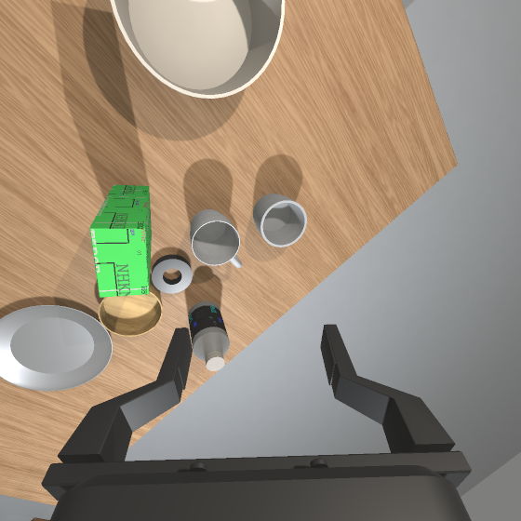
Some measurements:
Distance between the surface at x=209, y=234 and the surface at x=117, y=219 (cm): 22 cm
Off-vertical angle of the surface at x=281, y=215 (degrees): 90 degrees
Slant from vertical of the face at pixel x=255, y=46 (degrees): 8 degrees
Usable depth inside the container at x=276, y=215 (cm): 6 cm
